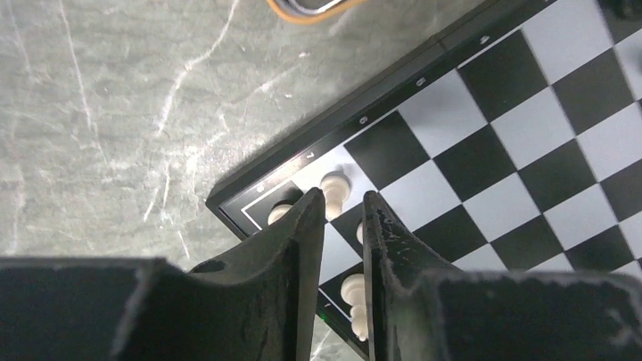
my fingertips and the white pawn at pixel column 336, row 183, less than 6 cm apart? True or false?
true
